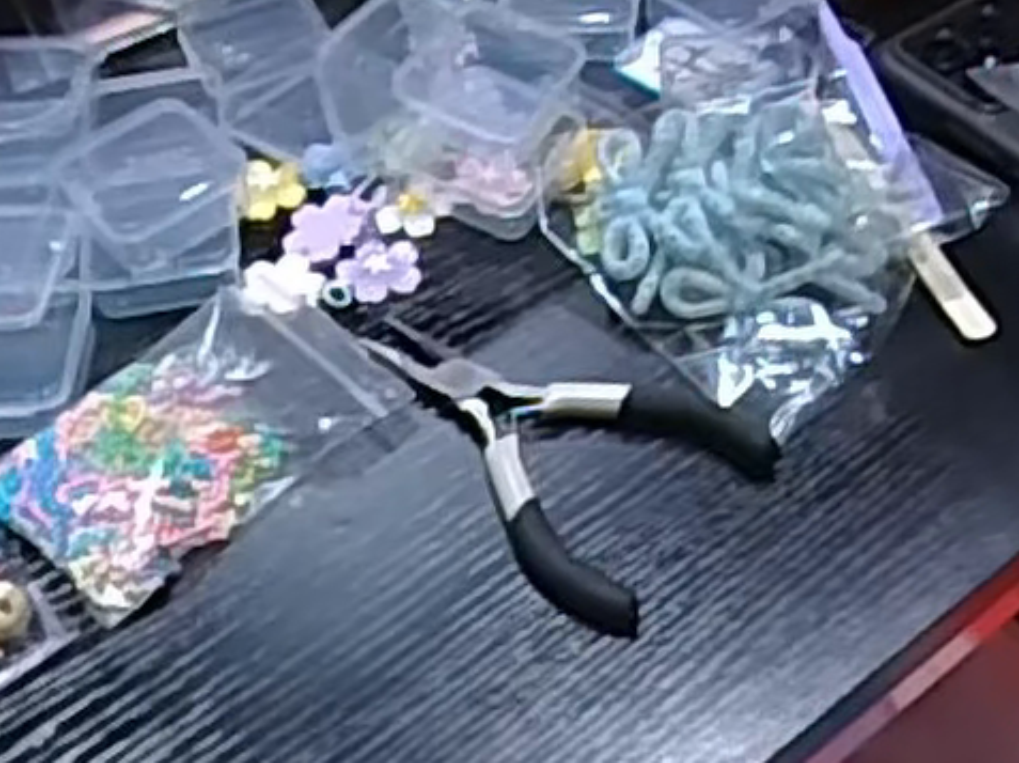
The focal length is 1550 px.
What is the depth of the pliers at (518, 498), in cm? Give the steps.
Edge pixels: (360, 340), (775, 471)
True span across the view ≈ 11.4 cm
Apparent span = √((775 - 360)² + (471 - 340)²) = 435 px
Distance from the camera = focal length · true span / apparent span = 1550 · 11.4 / 435 = 40.6 cm
